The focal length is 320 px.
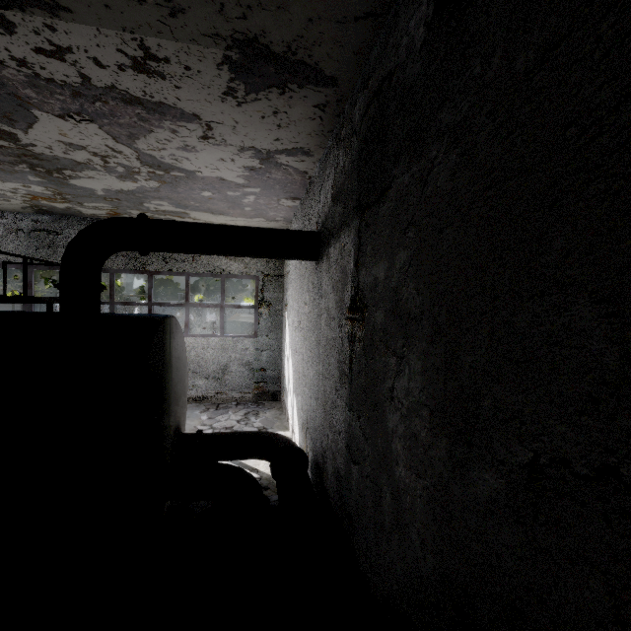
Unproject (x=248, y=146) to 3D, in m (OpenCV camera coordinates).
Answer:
(-1.24, -3.14, 5.87)

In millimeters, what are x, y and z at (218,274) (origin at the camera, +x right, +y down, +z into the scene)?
(-3812, -1606, 12383)

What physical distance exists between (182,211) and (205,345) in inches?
198

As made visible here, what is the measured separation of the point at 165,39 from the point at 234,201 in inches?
221

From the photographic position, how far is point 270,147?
19.3 feet

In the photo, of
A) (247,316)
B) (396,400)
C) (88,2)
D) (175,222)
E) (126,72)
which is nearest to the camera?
(396,400)

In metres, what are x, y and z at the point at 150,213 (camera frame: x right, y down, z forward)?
(-5.55, -3.43, 10.61)

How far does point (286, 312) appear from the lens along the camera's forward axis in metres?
11.7

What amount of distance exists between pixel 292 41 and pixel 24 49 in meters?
3.19

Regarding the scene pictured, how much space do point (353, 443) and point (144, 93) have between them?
555cm

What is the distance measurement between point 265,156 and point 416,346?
5363 millimetres

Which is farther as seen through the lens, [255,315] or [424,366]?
[255,315]

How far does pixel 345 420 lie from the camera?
4.26 m

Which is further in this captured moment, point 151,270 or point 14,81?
point 151,270

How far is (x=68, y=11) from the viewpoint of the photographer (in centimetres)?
321

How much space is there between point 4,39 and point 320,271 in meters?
4.94

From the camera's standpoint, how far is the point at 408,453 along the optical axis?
2.57 m

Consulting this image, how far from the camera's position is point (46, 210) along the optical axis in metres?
10.6

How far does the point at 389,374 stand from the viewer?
9.67 ft

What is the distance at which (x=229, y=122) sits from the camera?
5.11m

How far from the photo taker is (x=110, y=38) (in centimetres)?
354

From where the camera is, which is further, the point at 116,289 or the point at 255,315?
the point at 116,289

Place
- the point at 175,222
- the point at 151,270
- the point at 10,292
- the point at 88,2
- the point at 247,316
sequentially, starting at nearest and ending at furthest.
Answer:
the point at 88,2
the point at 175,222
the point at 151,270
the point at 247,316
the point at 10,292
